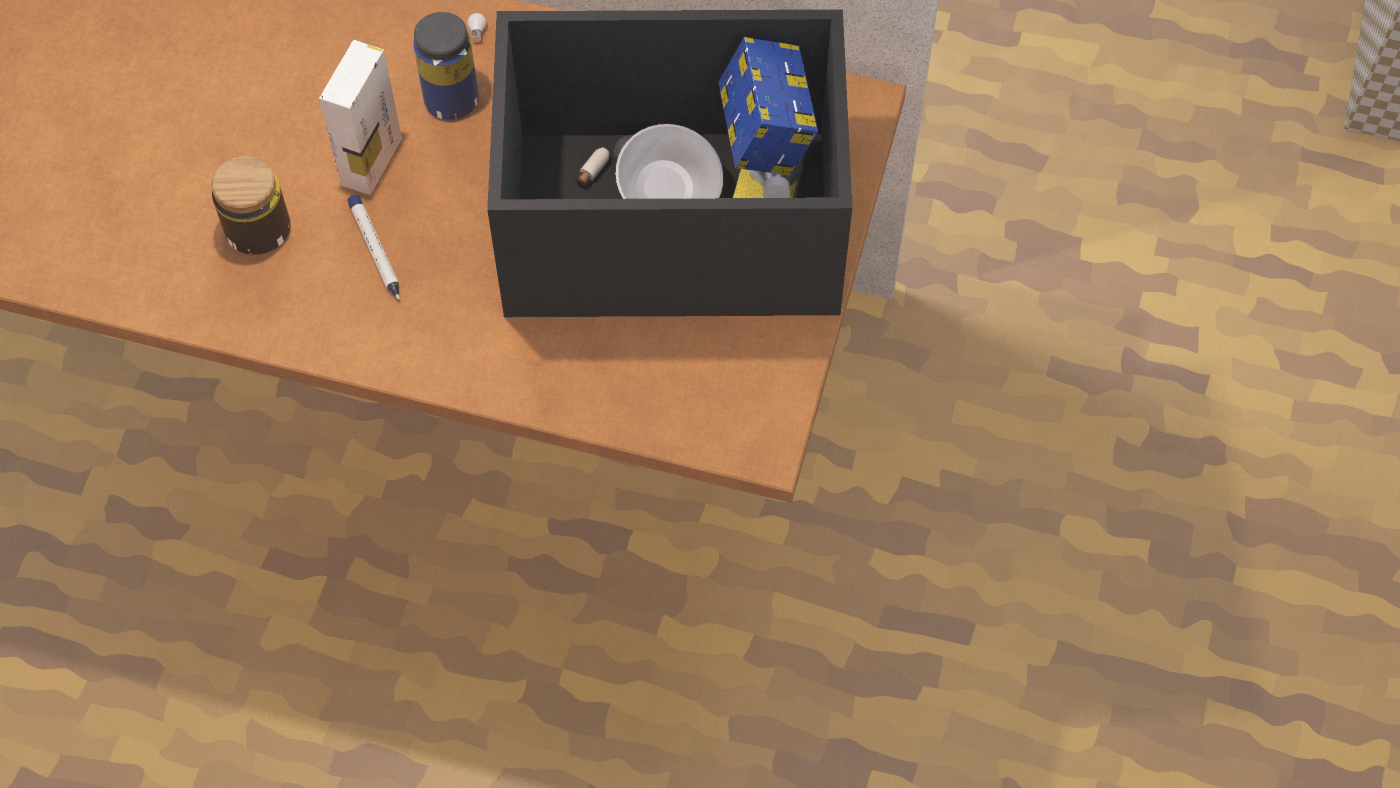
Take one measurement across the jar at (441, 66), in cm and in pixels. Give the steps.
Actual size ≈ 6.4 cm
Edges: (418, 70), (473, 61)
Apparent size = √((473 - 418)² + (70 - 61)²) = 56 px
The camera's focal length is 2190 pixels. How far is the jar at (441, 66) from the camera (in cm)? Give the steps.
Depth = focal length × actual size / apparent size = 2190 × 6.4 / 56 = 250.3 cm
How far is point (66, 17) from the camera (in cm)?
267.4
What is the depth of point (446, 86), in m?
2.537
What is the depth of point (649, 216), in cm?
229.2
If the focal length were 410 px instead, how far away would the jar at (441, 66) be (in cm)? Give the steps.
Depth = focal length × actual size / apparent size = 410 × 6.4 / 56 = 46.9 cm
